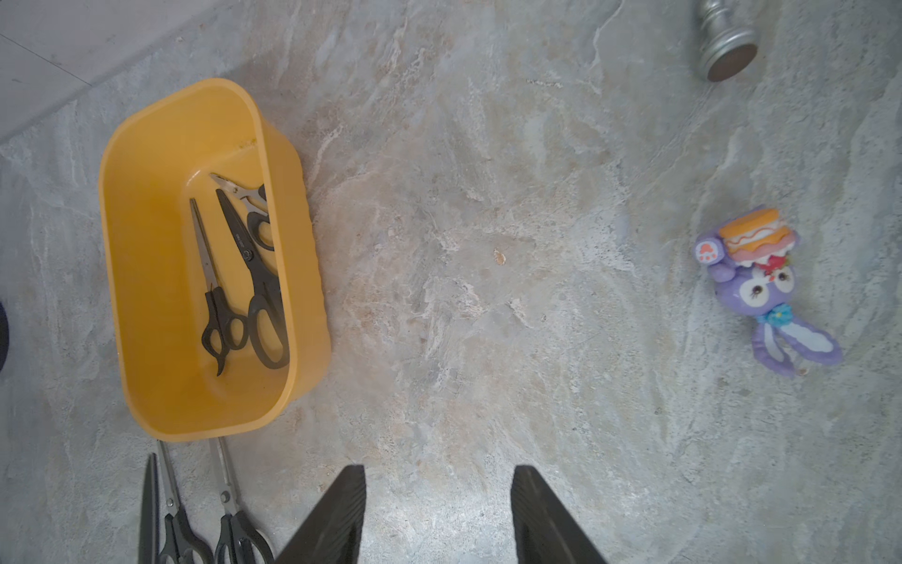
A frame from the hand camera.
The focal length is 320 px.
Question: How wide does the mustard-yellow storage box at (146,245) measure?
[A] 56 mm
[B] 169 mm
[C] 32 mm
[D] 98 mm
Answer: B

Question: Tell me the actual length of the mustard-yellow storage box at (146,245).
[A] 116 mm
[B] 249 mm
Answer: B

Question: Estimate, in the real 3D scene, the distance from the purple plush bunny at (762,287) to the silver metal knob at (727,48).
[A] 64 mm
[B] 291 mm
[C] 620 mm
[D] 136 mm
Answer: D

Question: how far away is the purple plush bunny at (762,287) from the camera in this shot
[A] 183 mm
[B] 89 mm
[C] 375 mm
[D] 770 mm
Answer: A

